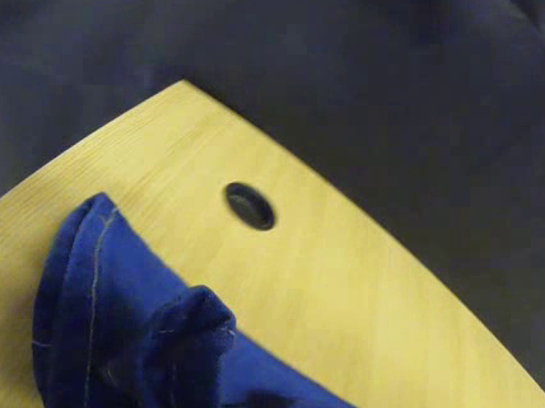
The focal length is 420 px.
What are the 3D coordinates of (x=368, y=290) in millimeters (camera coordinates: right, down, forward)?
(104, 99, 413)

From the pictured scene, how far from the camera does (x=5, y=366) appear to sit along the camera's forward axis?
148 mm

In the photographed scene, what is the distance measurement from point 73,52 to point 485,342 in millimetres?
712

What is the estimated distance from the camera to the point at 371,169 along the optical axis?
479 mm

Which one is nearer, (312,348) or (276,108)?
(312,348)

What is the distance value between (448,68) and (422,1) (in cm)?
7.9

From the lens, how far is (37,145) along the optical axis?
1.501ft

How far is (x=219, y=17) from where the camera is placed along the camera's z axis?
0.39 meters

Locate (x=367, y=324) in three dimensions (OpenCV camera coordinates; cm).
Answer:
(9.6, 12.8, 37.2)

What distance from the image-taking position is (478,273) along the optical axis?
20.54 inches

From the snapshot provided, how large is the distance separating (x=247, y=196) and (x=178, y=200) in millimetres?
82

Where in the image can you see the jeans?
(134, 347)

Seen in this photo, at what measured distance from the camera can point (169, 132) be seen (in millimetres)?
394

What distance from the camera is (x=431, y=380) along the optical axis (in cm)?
37.6

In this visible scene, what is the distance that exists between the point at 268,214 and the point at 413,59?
9.29 inches

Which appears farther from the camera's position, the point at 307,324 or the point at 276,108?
the point at 276,108

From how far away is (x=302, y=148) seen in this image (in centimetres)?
48.9
